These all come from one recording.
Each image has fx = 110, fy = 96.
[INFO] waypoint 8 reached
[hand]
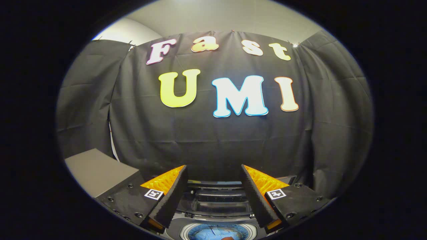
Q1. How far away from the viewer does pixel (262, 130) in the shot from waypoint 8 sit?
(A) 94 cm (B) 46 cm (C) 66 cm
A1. (C) 66 cm

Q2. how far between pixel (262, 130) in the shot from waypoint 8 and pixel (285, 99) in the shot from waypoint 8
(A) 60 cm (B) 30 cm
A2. (B) 30 cm

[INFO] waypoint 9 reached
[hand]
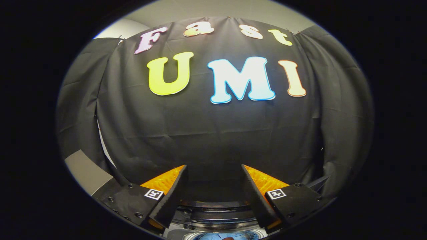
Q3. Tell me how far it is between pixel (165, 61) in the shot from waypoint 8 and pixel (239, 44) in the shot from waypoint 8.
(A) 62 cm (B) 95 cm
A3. (A) 62 cm

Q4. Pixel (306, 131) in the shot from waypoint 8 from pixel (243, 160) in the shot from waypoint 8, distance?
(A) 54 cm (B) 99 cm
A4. (A) 54 cm

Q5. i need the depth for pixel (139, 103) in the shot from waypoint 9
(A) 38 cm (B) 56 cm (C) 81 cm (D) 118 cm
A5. (B) 56 cm

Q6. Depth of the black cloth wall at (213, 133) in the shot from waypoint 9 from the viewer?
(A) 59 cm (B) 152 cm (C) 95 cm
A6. (A) 59 cm

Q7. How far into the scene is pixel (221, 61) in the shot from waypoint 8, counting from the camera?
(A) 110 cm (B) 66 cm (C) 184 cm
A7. (B) 66 cm

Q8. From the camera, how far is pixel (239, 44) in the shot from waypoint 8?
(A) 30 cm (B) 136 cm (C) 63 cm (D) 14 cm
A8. (C) 63 cm

